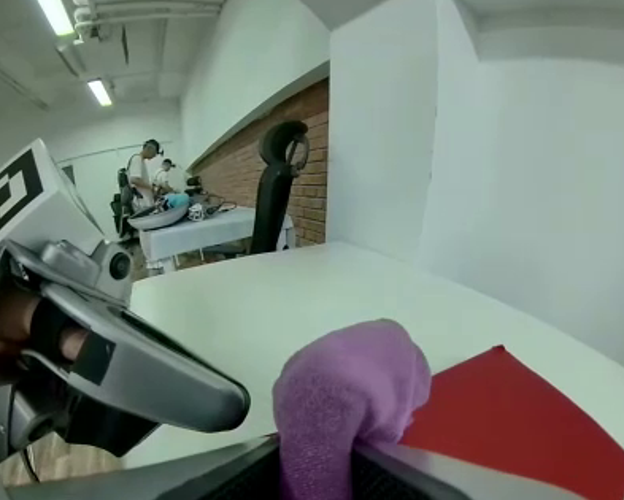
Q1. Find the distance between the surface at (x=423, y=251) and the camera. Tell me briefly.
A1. About 0.546 meters.

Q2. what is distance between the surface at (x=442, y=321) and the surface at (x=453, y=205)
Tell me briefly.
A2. approx 0.272 meters

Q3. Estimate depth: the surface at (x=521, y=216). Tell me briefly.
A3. It's 0.367 meters away.

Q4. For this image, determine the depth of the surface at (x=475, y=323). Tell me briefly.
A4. Somewhere near 0.317 meters.

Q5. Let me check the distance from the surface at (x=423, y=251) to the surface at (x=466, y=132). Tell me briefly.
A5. That's roughly 0.273 meters.

